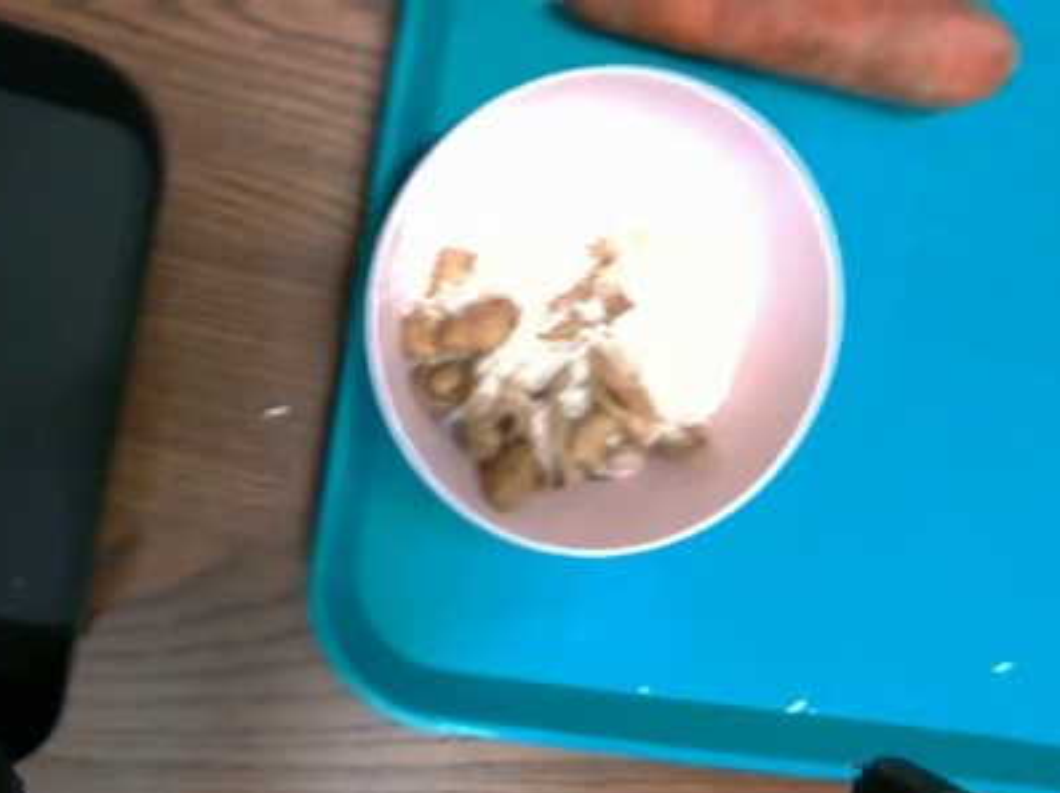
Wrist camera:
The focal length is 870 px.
If the carrot must leave the photo by the nearest side, which way does it travel, left or right? Right
If you stood where the camera is, facing the same way, which way, right or left, would you turn your head to look straight at the carrot? Right
